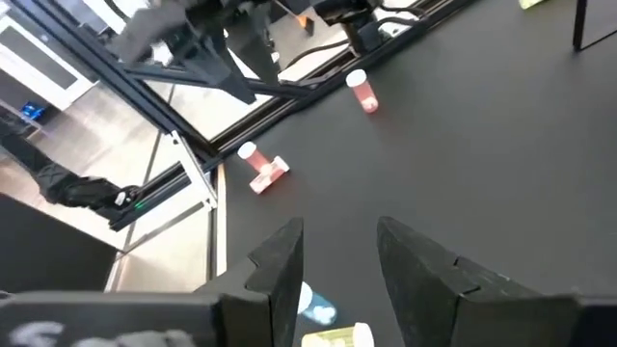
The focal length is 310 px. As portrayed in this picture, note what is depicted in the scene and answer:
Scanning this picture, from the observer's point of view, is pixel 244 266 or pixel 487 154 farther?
pixel 487 154

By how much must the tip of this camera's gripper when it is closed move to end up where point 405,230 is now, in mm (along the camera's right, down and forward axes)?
(18, -2, -18)

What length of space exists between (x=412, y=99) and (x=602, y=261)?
281mm

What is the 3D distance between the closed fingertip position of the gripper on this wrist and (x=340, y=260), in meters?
0.25

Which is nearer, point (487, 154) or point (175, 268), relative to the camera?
point (487, 154)

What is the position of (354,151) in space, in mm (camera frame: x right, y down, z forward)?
(62, -33, 439)

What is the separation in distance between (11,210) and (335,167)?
2.21 meters

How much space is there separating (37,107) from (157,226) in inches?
162.98

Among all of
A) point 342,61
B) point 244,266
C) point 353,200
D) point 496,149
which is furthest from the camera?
point 342,61

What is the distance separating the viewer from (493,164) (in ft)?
1.05

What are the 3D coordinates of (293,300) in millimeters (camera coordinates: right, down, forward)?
(-4, 33, 82)

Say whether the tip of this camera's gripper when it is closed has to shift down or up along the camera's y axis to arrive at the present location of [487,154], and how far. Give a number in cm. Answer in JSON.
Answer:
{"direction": "up", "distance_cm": 4.1}

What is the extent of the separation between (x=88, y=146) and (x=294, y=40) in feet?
10.92

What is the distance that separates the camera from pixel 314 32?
9.340ft

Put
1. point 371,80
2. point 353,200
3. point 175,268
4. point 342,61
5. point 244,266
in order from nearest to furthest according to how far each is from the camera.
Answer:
point 244,266 → point 353,200 → point 371,80 → point 342,61 → point 175,268

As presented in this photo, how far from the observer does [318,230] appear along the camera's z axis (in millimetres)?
388

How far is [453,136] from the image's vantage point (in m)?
0.37

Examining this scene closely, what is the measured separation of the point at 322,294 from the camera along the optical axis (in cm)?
33.3

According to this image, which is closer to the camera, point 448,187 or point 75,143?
point 448,187

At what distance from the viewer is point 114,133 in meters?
4.11

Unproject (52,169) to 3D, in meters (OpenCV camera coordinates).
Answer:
(-0.479, -0.012, 0.573)

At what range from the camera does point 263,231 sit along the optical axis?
0.44 meters

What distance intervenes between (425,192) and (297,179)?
0.19 meters

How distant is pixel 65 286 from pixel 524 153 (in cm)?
238.9

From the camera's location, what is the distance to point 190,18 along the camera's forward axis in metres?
0.23

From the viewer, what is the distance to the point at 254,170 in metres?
0.54

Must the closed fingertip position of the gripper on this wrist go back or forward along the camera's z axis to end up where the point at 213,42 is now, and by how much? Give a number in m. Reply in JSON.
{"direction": "forward", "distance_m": 0.149}
